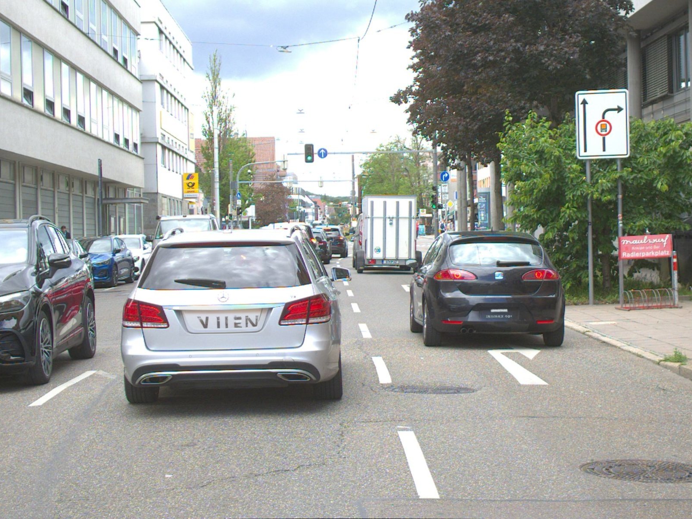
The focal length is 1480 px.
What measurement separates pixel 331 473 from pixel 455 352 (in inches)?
332

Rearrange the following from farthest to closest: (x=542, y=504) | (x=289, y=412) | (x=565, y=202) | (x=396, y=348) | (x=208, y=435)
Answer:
(x=565, y=202), (x=396, y=348), (x=289, y=412), (x=208, y=435), (x=542, y=504)

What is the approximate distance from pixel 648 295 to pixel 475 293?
9559 mm

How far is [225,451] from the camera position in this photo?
10.1m

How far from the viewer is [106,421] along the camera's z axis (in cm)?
1191

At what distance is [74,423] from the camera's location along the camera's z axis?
38.3 feet

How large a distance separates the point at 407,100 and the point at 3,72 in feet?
52.4

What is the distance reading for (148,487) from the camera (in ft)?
28.7

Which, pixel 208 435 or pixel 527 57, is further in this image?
pixel 527 57

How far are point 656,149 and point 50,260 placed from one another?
15.1 meters

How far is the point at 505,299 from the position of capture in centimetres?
1745

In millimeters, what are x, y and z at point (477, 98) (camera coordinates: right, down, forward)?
(3607, -4406, 40745)

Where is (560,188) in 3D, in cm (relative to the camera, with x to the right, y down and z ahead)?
(378, -124, 2605)

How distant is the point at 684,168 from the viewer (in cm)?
2577

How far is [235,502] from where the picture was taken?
8.23 m

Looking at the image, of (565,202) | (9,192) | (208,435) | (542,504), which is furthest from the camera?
(9,192)

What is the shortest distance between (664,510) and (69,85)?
47.7 meters

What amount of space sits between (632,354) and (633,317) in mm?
5665

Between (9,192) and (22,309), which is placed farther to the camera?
(9,192)

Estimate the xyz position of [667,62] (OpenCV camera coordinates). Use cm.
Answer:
(938, -568, 4317)

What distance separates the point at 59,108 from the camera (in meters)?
51.7

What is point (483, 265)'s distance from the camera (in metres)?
17.8

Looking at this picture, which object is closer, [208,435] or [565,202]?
[208,435]
